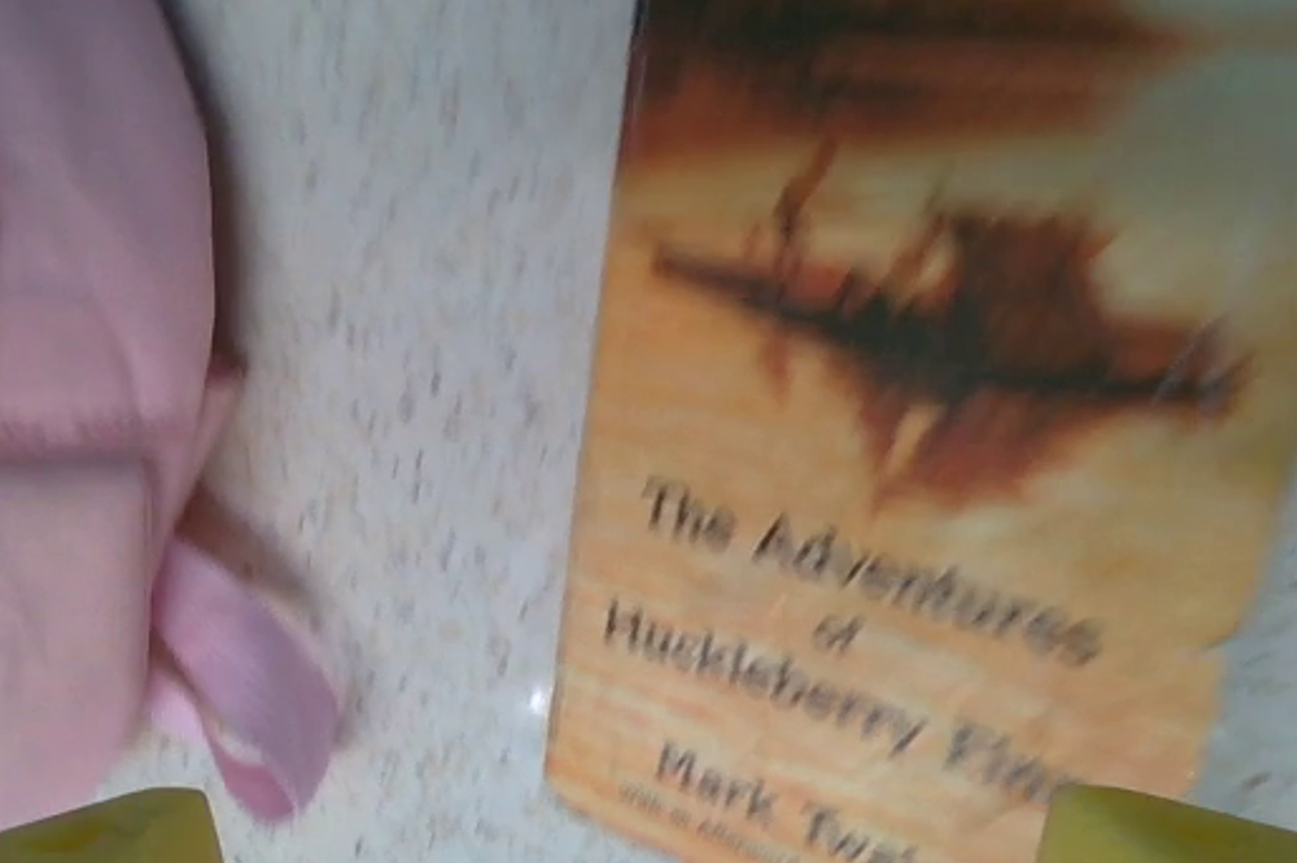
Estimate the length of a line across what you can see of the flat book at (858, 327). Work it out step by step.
Real span ~ 10.3 cm
Edge pixels: (610, 238), (1287, 481)
Span in the image = sqrt((1287 - 610)**2 + (481 - 238)**2) = 719 px
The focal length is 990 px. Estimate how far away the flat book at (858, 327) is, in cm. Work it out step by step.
Depth = focal length * real span / span in the image = 990 * 10.3 / 719 = 14.2 cm
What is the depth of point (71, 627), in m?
0.21
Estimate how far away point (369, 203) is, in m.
0.21
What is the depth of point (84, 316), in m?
0.20
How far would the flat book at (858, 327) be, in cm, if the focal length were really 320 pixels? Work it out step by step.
Depth = focal length * real span / span in the image = 320 * 10.3 / 719 = 4.6 cm
